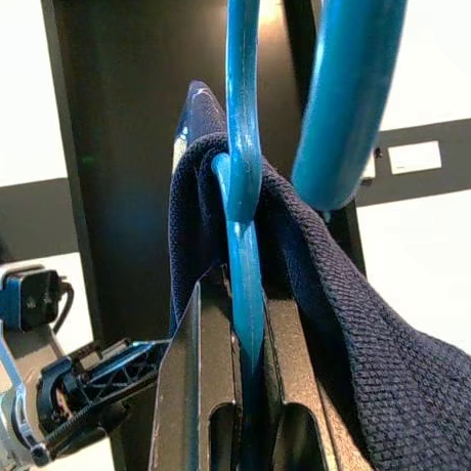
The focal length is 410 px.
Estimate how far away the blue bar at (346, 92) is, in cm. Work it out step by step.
Actual size ~ 1.1 cm
Opposite edges: (312, 86), (386, 99)
Apparent size = sqrt((386 - 312)**2 + (99 - 86)**2) = 75 px
Distance from the camera = focal length * actual size / apparent size = 410 * 1.1 / 75 = 6.0 cm
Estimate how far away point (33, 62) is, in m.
1.154
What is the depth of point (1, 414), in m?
0.272
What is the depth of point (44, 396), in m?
0.258
